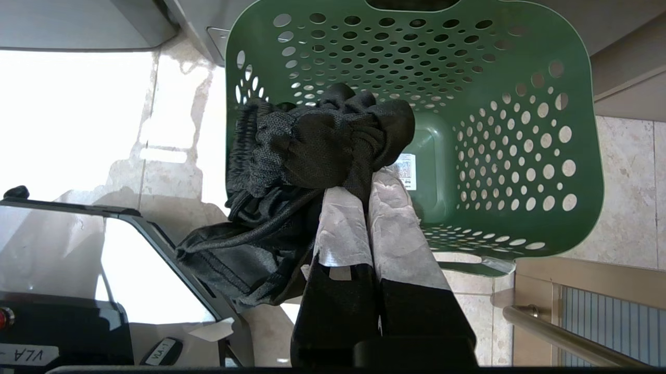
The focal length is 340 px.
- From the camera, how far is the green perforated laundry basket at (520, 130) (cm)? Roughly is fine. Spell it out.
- forty-six centimetres
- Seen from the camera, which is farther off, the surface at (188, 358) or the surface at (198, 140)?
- the surface at (198, 140)
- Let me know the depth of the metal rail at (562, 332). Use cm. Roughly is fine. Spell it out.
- forty-three centimetres
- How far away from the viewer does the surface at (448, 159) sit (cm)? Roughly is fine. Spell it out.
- sixty-three centimetres
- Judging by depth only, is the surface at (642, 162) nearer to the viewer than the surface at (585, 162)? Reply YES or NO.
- NO
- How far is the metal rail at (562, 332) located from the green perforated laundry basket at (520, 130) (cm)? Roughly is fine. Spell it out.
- twenty-seven centimetres
